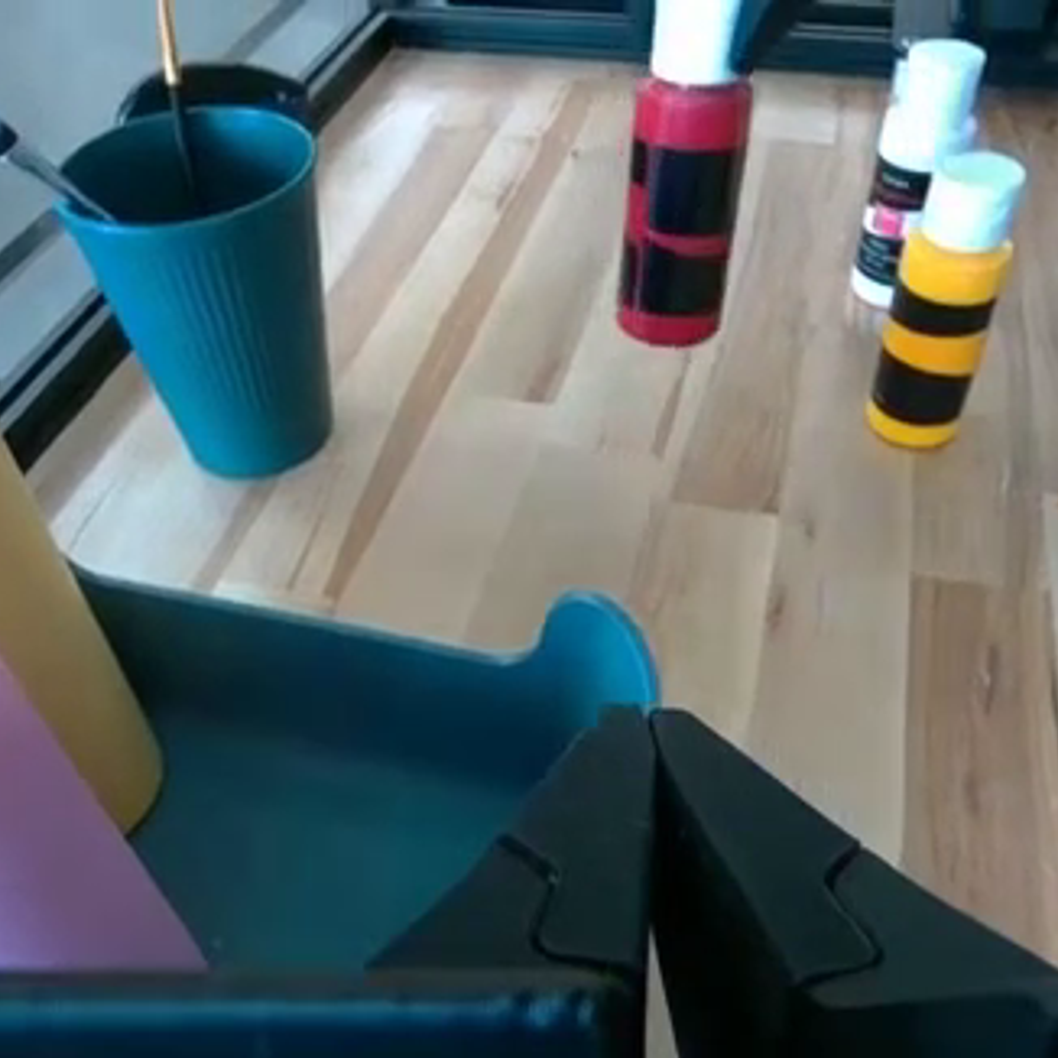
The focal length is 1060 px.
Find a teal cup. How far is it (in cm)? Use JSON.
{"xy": [202, 258], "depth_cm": 30.7}
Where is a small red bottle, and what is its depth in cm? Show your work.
Location: (692, 108)
Edges: (632, 166), (738, 178)
Span in the image = √((738 − 632)² + (178 − 166)²) = 107 px
Actual span ≈ 3.1 cm
Depth = focal length × actual span ÷ span in the image = 1060 × 3.1 ÷ 107 = 30.7 cm
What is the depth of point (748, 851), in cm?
7.3
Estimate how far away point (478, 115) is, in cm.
58.7
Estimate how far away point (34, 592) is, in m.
0.23
